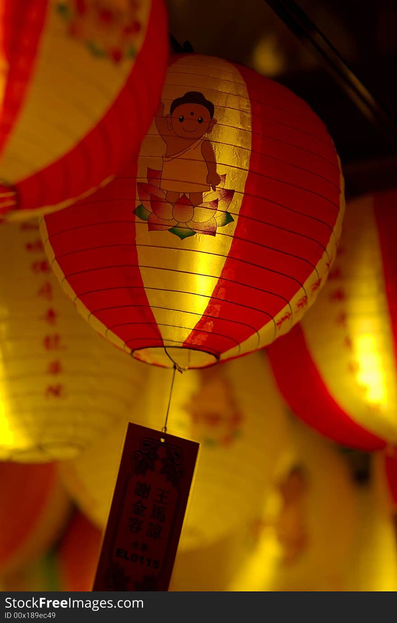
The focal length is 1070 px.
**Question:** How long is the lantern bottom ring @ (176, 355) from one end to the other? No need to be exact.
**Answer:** 0.1 metres

